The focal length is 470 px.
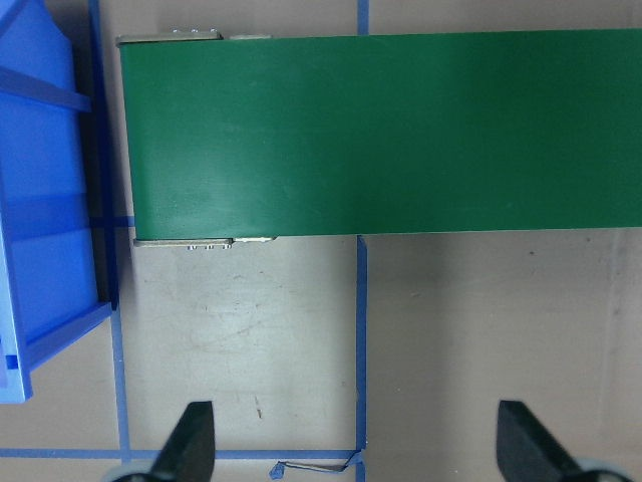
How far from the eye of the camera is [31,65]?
1.135 ft

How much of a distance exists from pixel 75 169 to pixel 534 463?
417 millimetres

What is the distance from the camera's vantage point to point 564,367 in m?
0.454

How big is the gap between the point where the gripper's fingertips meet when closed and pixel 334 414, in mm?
324

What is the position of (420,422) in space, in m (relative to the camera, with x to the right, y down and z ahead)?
(0.097, 0.179, 0.464)

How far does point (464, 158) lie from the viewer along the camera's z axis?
363 mm

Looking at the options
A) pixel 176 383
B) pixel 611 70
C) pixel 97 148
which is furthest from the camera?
pixel 176 383

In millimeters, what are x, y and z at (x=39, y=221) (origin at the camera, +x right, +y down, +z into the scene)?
(-218, -16, 356)

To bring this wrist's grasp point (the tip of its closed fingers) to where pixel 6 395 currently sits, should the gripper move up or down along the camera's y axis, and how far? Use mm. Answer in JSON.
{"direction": "down", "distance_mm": 47}

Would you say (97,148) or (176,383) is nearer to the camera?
(97,148)

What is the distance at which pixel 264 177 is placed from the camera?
1.202 feet

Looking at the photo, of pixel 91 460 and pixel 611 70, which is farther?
pixel 91 460

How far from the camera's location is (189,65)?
35.3 centimetres

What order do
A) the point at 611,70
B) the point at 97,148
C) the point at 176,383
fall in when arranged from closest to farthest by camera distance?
1. the point at 611,70
2. the point at 97,148
3. the point at 176,383

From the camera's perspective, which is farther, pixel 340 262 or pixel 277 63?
pixel 340 262

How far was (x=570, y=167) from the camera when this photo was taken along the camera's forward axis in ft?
1.190

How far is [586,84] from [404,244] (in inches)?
7.62

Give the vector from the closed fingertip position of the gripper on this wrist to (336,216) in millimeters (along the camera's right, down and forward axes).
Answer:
(-2, -79, 209)

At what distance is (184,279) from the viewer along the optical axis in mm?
446

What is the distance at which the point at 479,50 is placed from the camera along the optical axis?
1.152 feet

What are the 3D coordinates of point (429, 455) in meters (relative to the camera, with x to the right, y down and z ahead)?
(0.107, 0.214, 0.469)

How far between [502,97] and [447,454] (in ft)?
1.126

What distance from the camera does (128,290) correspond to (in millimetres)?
448

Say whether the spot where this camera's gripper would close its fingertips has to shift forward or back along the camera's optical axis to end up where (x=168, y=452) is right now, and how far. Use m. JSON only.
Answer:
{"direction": "back", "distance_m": 0.045}

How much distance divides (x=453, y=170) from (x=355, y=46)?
12.0 centimetres

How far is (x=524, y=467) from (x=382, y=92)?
290mm

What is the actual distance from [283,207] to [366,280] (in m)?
0.123
